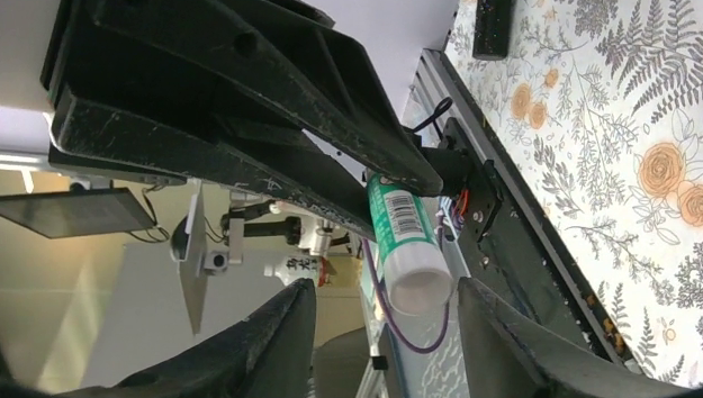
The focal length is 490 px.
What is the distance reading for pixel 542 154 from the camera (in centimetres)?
48.1

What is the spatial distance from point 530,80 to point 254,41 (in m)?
0.427

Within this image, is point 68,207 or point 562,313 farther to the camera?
point 68,207

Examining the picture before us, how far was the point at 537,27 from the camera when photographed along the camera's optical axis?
1.672 ft

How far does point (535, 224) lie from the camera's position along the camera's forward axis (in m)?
0.482

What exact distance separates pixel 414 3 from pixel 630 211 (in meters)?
0.566

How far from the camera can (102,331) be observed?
2.413m

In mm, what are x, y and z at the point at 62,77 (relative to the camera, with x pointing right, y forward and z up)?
(-89, 158, 38)

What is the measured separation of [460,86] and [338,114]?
0.567m

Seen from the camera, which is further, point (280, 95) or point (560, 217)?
point (560, 217)

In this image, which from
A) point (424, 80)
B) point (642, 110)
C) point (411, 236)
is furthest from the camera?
point (424, 80)

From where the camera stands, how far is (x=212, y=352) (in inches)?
3.42

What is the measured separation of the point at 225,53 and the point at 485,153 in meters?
0.478

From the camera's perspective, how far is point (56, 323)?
3.326 meters

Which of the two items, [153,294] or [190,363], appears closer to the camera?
[190,363]

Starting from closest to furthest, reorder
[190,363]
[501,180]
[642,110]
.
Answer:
[190,363]
[642,110]
[501,180]

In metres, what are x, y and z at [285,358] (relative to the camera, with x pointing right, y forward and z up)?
(-0.013, 0.099, -0.033)

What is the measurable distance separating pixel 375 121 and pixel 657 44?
28.6 cm

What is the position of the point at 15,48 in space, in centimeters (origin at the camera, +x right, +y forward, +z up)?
(-10.4, 16.1, 4.6)

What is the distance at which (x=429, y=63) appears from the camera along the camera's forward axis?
0.825 meters

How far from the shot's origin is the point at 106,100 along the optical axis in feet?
0.530

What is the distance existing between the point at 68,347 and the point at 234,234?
122.27 inches

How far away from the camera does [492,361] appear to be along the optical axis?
0.296 feet
